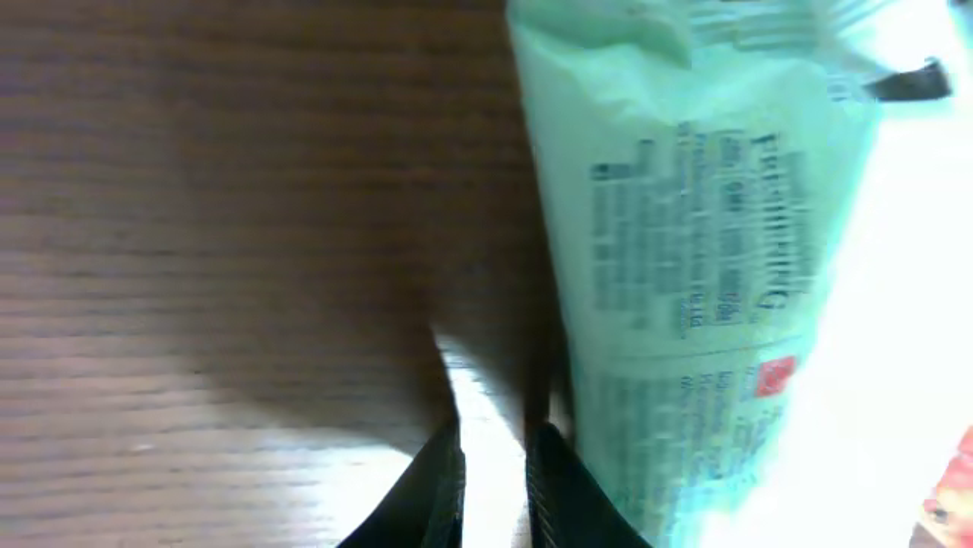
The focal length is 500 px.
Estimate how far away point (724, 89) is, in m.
0.064
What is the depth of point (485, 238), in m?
0.078
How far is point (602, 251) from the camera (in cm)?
6.9
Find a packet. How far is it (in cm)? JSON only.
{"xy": [701, 128], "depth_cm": 6.3}
